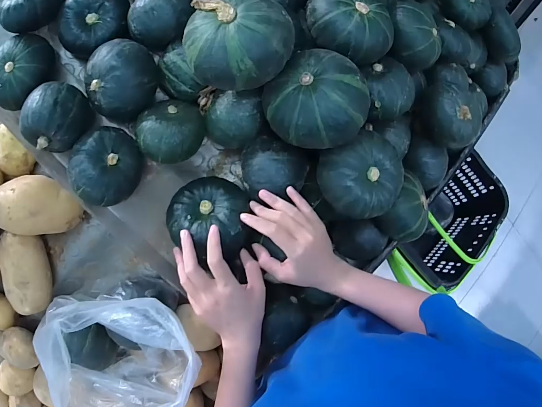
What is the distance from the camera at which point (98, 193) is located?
316mm

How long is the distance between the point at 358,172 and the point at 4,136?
0.460 metres

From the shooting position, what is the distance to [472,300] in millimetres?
1336

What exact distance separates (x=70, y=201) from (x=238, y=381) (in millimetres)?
310

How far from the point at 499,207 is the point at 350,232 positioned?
997mm

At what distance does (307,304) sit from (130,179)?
0.291 meters

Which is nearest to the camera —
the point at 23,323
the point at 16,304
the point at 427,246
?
the point at 16,304

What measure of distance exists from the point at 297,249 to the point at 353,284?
95mm

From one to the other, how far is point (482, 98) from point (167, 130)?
529mm

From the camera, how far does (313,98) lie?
29.1cm

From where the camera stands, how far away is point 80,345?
0.333m

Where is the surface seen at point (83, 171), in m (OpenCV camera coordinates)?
(-0.201, -0.037, 0.305)

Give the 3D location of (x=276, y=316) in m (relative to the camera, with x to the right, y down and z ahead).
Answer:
(0.008, 0.144, 0.396)

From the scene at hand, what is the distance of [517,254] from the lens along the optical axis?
1417mm

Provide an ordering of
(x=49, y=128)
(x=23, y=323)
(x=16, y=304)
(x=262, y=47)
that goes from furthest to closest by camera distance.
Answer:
(x=23, y=323)
(x=16, y=304)
(x=49, y=128)
(x=262, y=47)

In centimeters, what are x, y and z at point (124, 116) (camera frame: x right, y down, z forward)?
(-16.7, -10.2, 33.5)

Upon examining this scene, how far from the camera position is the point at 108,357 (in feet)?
1.213

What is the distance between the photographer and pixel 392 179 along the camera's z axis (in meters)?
0.349

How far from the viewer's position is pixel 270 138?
14.97 inches

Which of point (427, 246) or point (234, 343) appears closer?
point (234, 343)

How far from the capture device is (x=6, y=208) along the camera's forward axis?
0.942ft

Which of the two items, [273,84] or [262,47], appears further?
[273,84]
